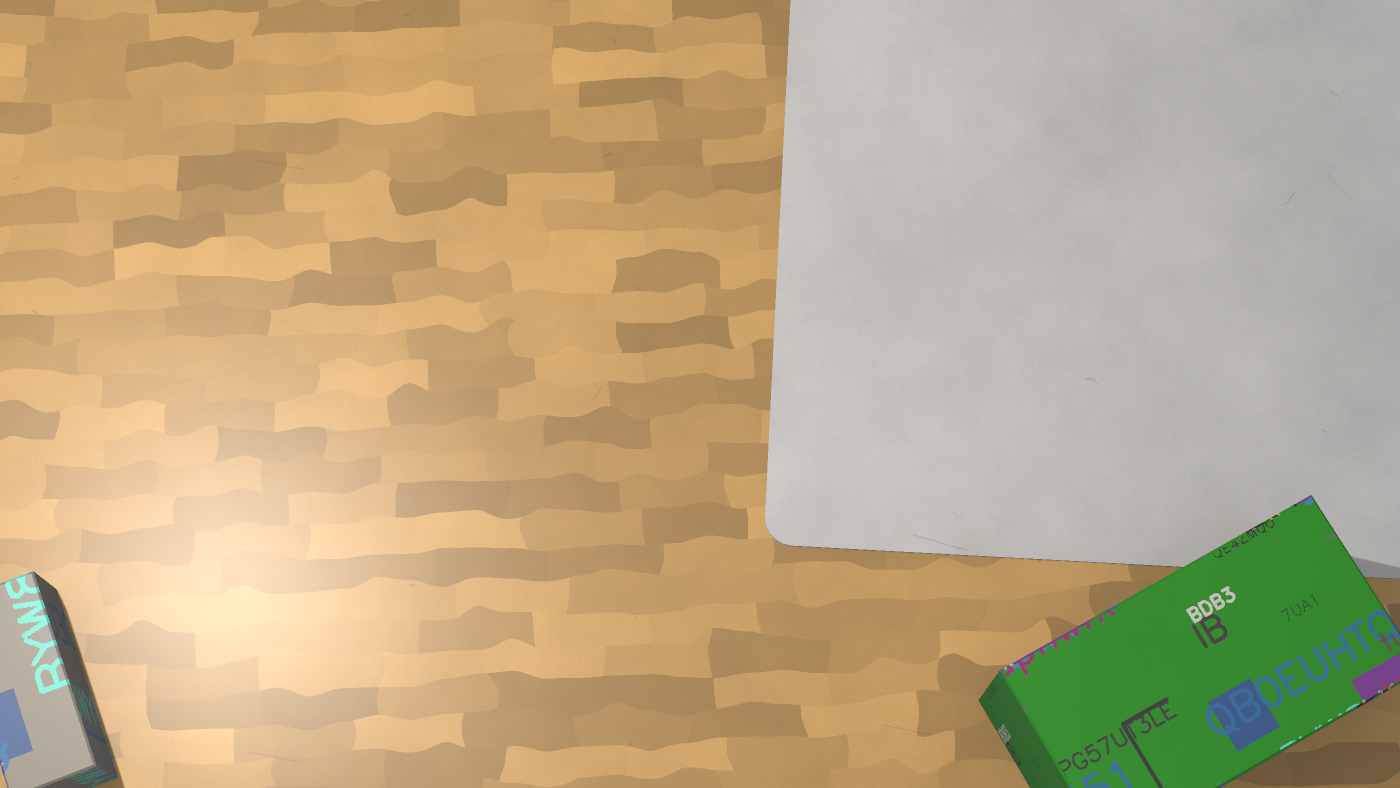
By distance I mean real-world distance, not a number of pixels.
Please determine how far apart the spot at (651, 13) and the spot at (71, 651) are. No need to be exact.

Around 13in.

How distant is the spot at (1090, 663) from the spot at (603, 378)? No need to be exact.

Just about 9in.

How far does the spot at (603, 378) lie from the point of view of this shot? No need to be exact.

Its depth is about 36in.

Depth of the spot at (651, 13) from the viewer? No need to be exact.

38in.

The spot at (1041, 772) — depth? No need to be exact.

33in.

Tell me the distance between the camera and the spot at (1090, 663). No need to be exact.

The spot at (1090, 663) sits about 32in away.

camera to the spot at (1086, 714) distance pls
No need to be exact.

32in from the camera.

How far away from the viewer does the spot at (71, 651) sit? No need to be exact.

It's about 35in away.

